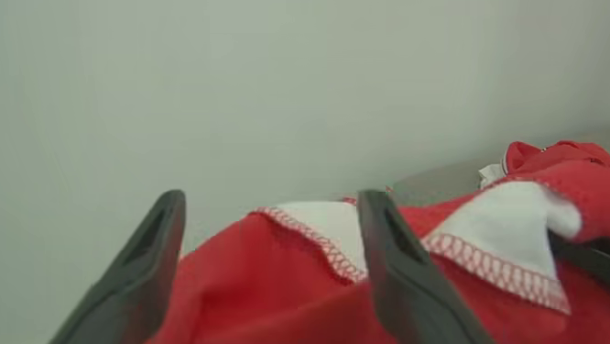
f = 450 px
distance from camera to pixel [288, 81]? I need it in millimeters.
655
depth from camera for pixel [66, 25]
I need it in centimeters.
47
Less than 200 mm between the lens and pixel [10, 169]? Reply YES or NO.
NO
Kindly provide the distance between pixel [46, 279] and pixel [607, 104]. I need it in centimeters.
137
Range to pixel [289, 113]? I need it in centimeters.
68
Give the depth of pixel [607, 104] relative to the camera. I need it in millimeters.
1226
